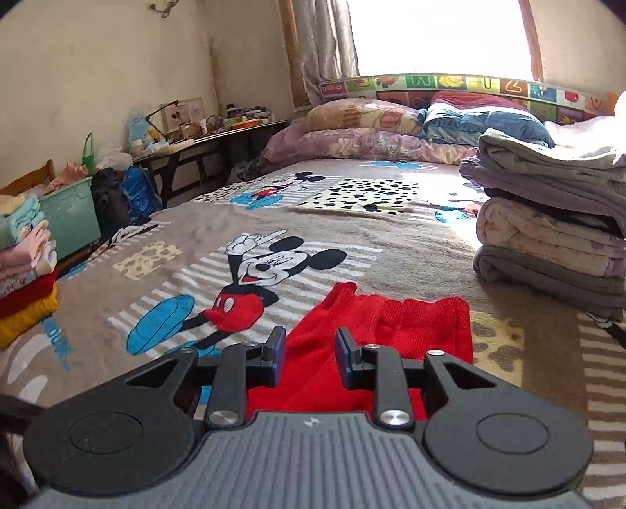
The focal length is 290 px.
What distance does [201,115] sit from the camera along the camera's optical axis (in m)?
1.870

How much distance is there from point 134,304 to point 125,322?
4.8 centimetres

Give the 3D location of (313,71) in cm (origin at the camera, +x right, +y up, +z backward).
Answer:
(2.3, 112.5, -143.7)

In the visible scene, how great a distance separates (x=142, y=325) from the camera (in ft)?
1.144

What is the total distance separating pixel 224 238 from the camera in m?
0.582

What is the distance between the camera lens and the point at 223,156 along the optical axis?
218.3 cm

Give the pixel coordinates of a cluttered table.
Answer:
(204, 133)

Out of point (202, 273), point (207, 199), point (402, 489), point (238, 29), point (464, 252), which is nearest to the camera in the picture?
point (402, 489)

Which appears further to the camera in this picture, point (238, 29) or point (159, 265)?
point (238, 29)

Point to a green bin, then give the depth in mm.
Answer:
(71, 215), 937 mm

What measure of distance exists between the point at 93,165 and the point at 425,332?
1.526m

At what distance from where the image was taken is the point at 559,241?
257 millimetres

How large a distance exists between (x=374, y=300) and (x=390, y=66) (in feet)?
5.058

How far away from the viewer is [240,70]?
1782 mm

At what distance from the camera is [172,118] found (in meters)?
1.635

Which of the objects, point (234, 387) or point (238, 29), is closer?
point (234, 387)

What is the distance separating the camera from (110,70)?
3.961ft

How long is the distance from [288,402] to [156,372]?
0.165 m

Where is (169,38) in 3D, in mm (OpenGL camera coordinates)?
(-1031, 1664, -1477)
